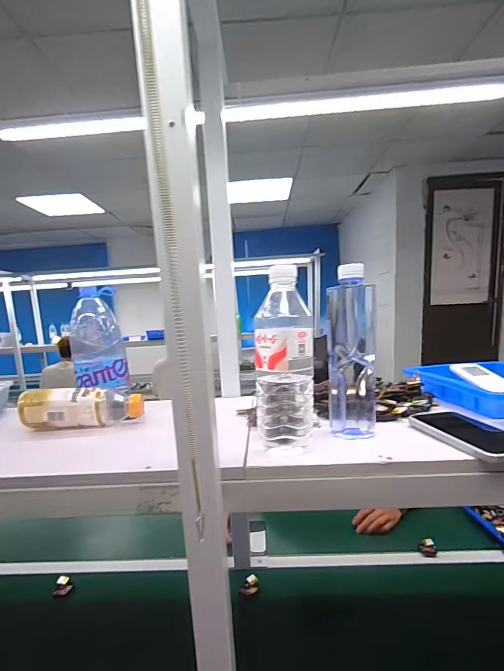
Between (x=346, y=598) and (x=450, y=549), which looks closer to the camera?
(x=450, y=549)

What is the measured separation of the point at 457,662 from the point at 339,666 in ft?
1.22

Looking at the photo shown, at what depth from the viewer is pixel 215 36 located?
31.18 inches

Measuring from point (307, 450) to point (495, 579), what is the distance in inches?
45.70

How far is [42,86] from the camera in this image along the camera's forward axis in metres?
2.04

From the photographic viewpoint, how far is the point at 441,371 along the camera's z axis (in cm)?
72.3

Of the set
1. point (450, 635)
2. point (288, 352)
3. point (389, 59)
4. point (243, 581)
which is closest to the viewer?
point (288, 352)

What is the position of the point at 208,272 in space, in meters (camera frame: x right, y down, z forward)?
(-0.090, -0.116, 0.834)

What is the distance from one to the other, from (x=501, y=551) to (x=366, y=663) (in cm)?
62.5

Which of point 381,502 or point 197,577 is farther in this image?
point 381,502

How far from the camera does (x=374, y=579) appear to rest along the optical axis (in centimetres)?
121.2

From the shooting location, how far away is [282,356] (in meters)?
0.45

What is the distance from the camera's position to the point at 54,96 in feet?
6.80

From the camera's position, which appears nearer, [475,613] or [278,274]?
[278,274]

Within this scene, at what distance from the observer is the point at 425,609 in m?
1.16

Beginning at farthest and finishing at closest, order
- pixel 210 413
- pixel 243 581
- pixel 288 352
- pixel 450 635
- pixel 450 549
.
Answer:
pixel 450 635 > pixel 450 549 > pixel 243 581 > pixel 288 352 > pixel 210 413

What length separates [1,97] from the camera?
1985 millimetres

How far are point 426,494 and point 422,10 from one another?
1.80 m

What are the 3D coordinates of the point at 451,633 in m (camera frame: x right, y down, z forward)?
(0.637, 0.961, 1.119)

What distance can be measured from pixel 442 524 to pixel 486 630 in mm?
515

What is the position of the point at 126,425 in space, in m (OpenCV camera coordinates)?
(-0.221, 0.166, 0.664)

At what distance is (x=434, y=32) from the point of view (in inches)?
69.36

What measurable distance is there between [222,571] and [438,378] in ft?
1.68
